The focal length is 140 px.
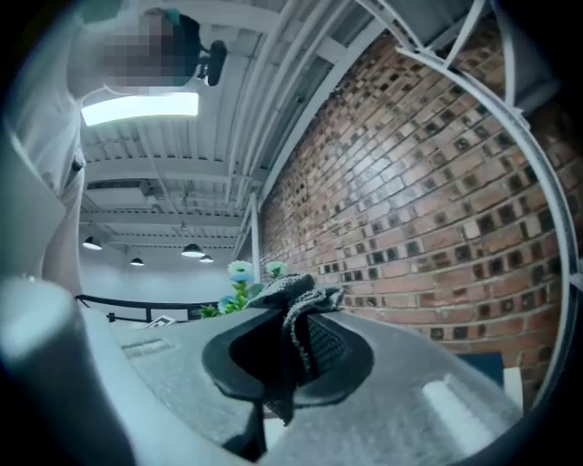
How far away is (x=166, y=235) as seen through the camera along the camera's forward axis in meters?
3.367

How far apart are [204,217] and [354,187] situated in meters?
3.617

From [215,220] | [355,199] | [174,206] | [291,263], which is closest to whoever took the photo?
[355,199]

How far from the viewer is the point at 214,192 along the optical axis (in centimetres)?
249.6

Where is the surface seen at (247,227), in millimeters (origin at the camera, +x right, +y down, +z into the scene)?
(-1109, -162, 3250)

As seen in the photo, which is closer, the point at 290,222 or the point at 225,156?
the point at 290,222

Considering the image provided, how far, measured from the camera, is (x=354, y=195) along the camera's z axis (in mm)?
615

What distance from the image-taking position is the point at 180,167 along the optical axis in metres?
1.530

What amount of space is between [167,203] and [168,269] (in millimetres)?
2389

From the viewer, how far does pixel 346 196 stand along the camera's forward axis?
66.0 cm

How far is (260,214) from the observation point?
2234 millimetres

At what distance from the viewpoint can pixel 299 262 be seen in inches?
41.34

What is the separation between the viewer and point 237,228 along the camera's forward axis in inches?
142.49

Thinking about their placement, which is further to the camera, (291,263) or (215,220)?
(215,220)

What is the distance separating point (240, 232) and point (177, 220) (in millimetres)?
1603

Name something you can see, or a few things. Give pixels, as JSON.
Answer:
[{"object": "dark grey cloth", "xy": [296, 299]}, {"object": "flowers", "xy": [241, 268]}]

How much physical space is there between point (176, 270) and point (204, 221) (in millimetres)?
2074

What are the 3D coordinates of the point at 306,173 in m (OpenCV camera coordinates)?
(0.105, -0.474, 1.008)
